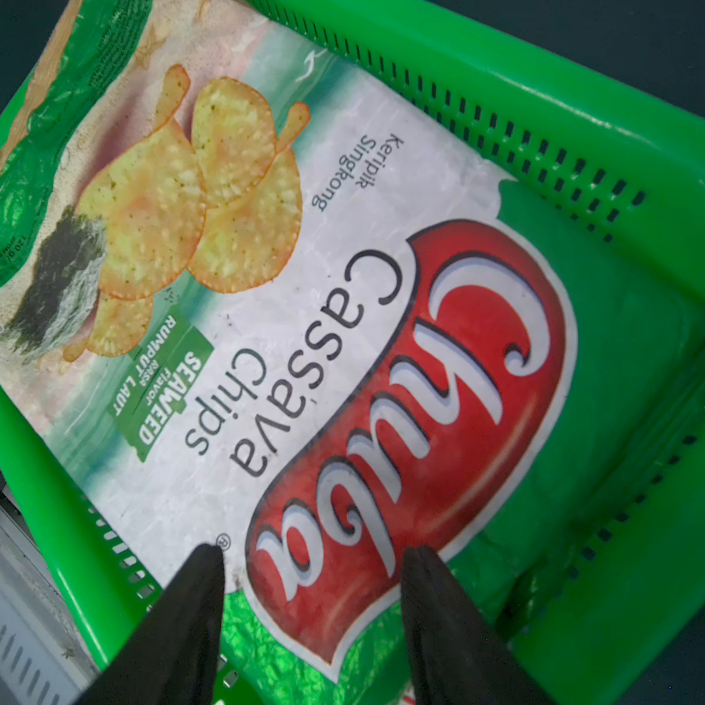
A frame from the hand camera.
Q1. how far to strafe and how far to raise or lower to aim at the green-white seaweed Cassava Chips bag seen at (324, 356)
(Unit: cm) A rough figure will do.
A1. Right 1 cm, up 2 cm.

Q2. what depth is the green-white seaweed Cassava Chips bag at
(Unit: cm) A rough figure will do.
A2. 14 cm.

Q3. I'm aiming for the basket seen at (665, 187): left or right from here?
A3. Right.

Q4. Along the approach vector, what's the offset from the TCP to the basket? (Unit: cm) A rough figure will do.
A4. 8 cm.

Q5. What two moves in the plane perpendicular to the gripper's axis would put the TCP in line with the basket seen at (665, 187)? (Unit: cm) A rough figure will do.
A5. Right 12 cm, up 7 cm.

